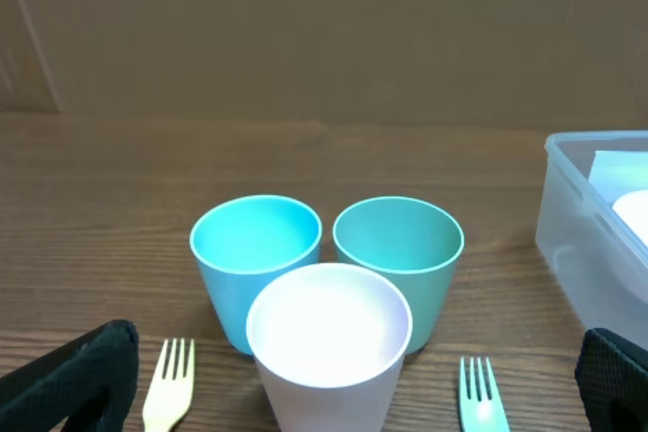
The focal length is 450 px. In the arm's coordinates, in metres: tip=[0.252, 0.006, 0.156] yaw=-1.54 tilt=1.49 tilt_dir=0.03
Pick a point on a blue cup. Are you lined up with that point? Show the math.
Blue cup: at (256, 236)
Going straight down, the gripper lands: below the picture
Offset right in the picture ≈ -0.067 m
Offset up in the picture ≈ 0.177 m
Picture right, in the arm's axes = (cos(yaw), sin(yaw)) = (cos(-1.54), sin(-1.54)) = (0.031, -1.000)
Picture up, in the arm's axes = (-sin(yaw), cos(yaw)) = (1.000, 0.031)
Move = offset right × picture right + offset up × picture up = -0.067 × (0.031, -1.000) + 0.177 × (1.000, 0.031) = (0.175, 0.072) m
Target = tip + move = (0.252, 0.006) + (0.175, 0.072) = (0.427, 0.078) m
Length of the move = √(0.175² + 0.072²) = 0.189 m
Lined up (within 0.02 m)? 0.189 ≥ 0.02, so no
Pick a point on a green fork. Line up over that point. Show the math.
Green fork: at (481, 410)
Going straight down, the gripper lands: below the picture
Offset right in the picture ≈ 0.075 m
Offset up in the picture ≈ 0.091 m
Picture right, in the arm's axes = (cos(yaw), sin(yaw)) = (cos(-1.54), sin(-1.54)) = (0.031, -1.000)
Picture up, in the arm's axes = (-sin(yaw), cos(yaw)) = (1.000, 0.031)
Move = offset right × picture right + offset up × picture up = 0.075 × (0.031, -1.000) + 0.091 × (1.000, 0.031) = (0.093, -0.072) m
Target = tip + move = (0.252, 0.006) + (0.093, -0.072) = (0.345, -0.066) m
Length of the move = √(0.093² + (-0.072)²) = 0.118 m
Already lined up (within 0.02 m)? 0.118 ≥ 0.02, so no
